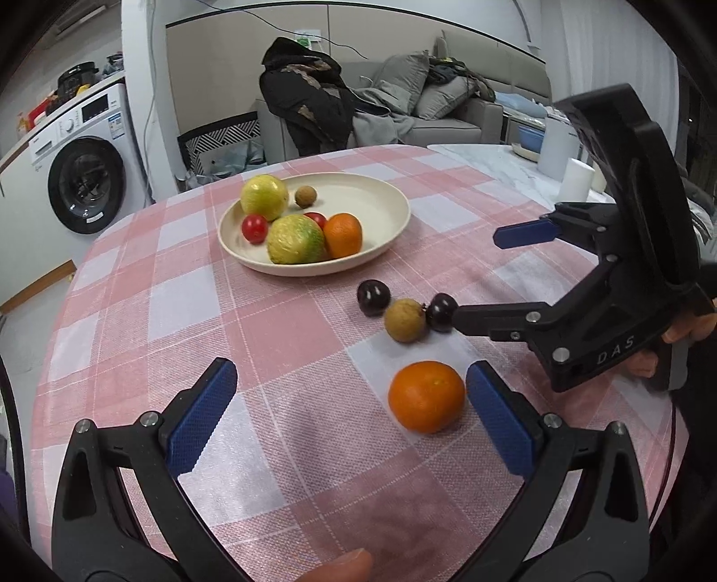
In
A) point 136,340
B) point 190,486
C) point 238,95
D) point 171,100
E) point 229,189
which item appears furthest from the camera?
point 238,95

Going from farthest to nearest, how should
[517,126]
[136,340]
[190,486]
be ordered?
[517,126], [136,340], [190,486]

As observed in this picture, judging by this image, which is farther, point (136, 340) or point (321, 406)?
point (136, 340)

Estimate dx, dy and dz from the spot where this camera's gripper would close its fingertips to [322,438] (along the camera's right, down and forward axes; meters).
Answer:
(-0.016, 0.051, 0.002)

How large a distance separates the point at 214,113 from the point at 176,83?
1.226 feet

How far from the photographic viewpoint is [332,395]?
0.153 metres

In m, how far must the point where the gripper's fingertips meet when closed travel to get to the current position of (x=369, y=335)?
0.056

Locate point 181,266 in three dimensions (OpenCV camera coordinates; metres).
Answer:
(-0.179, -0.016, 0.252)

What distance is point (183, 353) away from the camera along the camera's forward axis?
0.172m

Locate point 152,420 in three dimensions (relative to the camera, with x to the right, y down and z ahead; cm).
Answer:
(-6.3, 4.4, 6.2)

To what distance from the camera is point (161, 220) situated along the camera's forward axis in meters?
0.338

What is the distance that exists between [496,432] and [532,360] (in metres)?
0.113

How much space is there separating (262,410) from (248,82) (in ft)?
6.371

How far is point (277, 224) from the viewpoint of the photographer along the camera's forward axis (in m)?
0.203

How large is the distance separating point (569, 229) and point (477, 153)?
34.11 inches

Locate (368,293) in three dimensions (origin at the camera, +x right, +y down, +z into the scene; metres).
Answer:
(0.012, 0.008, 0.188)

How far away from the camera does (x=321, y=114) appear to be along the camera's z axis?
900mm

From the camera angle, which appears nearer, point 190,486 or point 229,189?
point 190,486

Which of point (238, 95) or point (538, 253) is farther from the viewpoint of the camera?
point (238, 95)

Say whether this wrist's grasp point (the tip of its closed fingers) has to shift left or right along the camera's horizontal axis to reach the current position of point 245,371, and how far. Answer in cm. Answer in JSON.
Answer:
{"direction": "left", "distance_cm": 6.9}

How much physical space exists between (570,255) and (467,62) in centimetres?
249.1

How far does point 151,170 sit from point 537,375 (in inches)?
57.50

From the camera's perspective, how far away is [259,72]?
1.354 metres

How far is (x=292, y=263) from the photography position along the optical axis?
0.655 feet

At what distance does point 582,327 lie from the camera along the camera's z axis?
86 millimetres

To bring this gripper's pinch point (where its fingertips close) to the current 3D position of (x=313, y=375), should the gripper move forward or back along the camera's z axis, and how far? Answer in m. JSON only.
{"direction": "forward", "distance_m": 0.032}

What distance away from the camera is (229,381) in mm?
102
